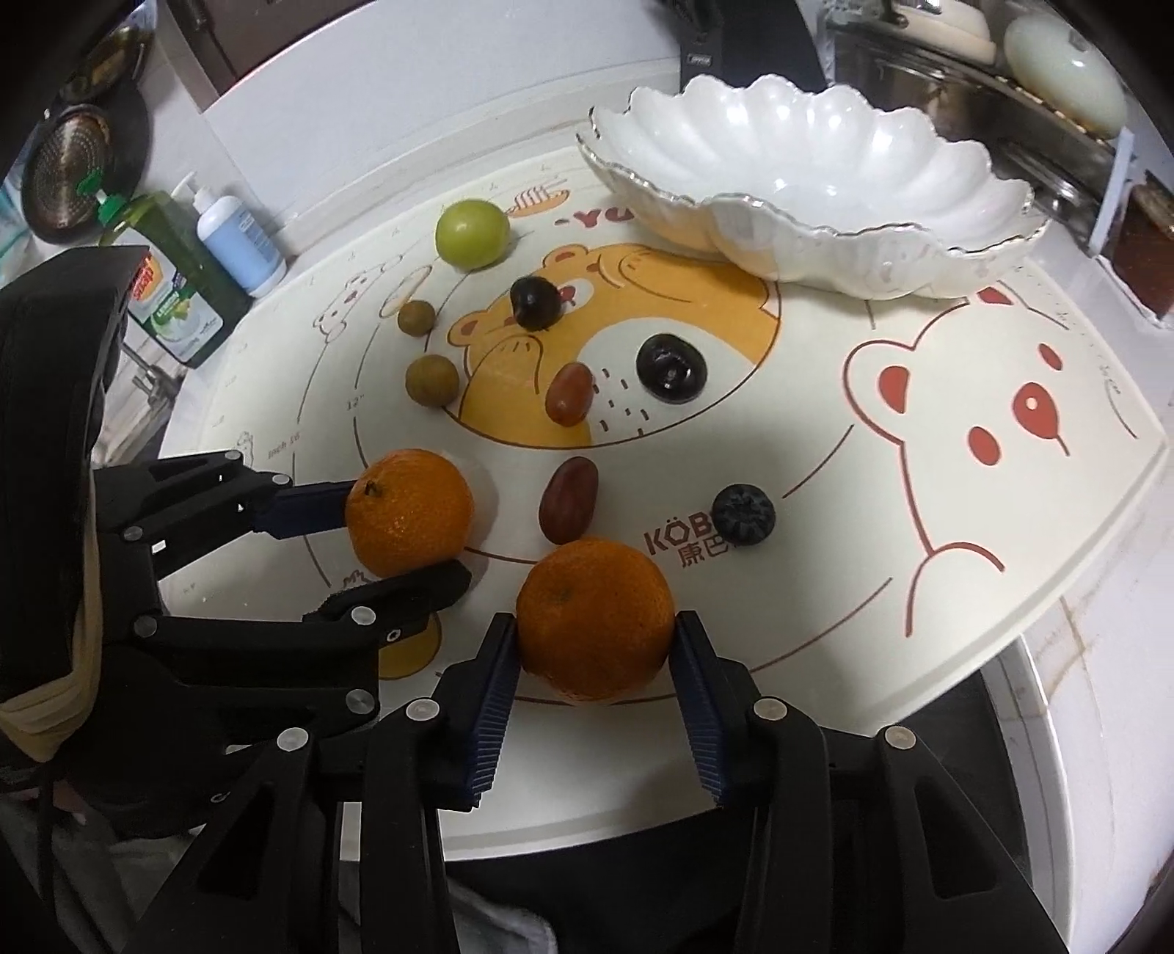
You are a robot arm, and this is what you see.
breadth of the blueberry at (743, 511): 20mm
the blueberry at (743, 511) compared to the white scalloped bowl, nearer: The blueberry
